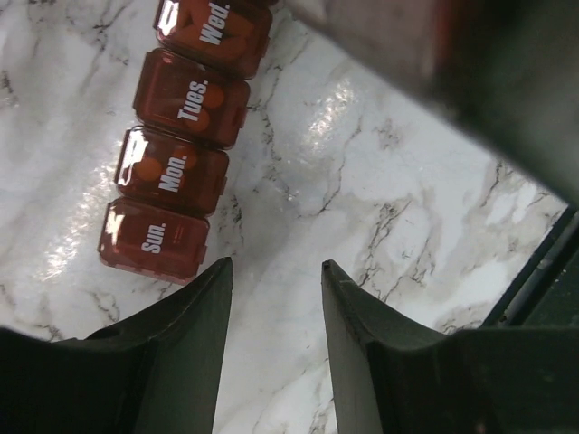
Guess how far the point at (x=301, y=180) is from the lens. Report lengths in centimeters. Digits only.
Answer: 17.9
Guess how far the point at (x=391, y=297) is from the lens. Report lengths in centimeters. Digits only.
Answer: 21.3
Guess how far the point at (x=50, y=14) is from the lens. Report lengths in centimeters. Digits only.
Answer: 13.3
Guess how far the point at (x=41, y=256) is from the lens. Report lengths in centimeters. Digits only.
Answer: 15.2
